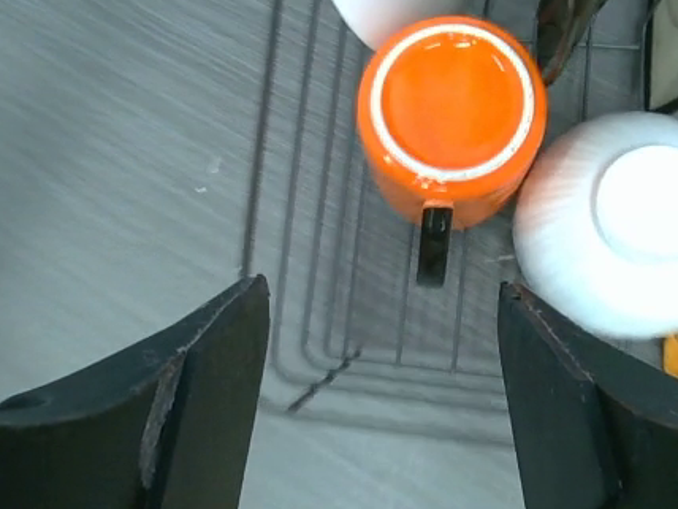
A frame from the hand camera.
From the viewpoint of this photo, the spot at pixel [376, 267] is 369 millimetres away.
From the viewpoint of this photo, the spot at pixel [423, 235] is 274 millimetres away.
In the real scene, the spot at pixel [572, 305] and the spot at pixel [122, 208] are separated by 278 millimetres, point to point.
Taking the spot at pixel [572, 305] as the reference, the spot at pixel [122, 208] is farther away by 113 millimetres.
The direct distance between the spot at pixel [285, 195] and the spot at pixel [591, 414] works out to 316 millimetres.
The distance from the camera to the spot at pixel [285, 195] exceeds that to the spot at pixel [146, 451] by 303 millimetres.
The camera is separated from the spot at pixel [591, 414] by 79 millimetres.
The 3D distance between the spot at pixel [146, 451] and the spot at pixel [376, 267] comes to 292 millimetres.
